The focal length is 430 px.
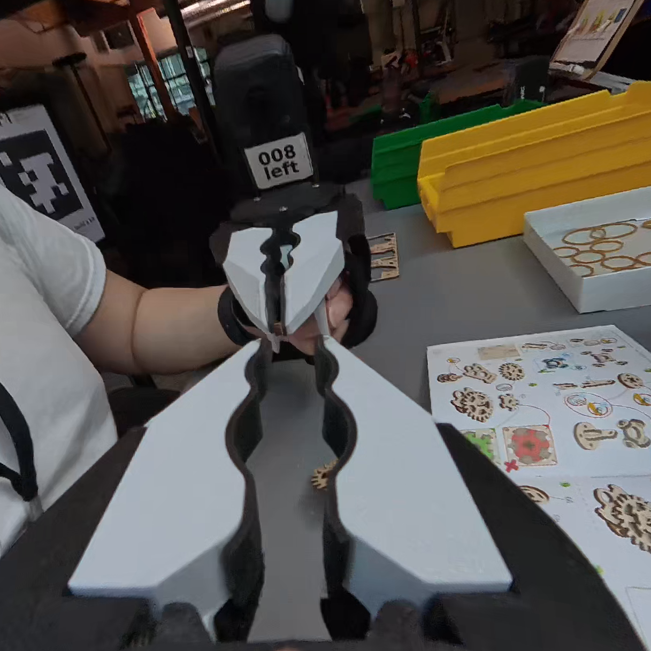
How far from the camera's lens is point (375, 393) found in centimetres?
10.4

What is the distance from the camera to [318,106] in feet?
3.907

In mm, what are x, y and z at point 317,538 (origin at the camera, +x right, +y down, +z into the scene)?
(-6, 127, 239)

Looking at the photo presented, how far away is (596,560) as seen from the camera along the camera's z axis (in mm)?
199

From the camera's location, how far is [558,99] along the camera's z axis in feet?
4.689

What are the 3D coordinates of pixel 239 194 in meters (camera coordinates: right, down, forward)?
(-0.246, -0.350, 1.228)

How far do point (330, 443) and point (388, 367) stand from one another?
0.279m

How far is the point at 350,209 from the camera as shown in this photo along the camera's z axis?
0.256m

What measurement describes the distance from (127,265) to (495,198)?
3.405 ft

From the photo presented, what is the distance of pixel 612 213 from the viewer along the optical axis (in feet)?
1.702

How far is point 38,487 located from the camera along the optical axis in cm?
24.9

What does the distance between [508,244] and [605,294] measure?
0.187 m

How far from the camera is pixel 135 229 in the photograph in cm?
125.7

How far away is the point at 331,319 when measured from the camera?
271mm

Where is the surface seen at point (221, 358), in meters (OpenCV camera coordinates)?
(-0.111, 0.037, 0.441)
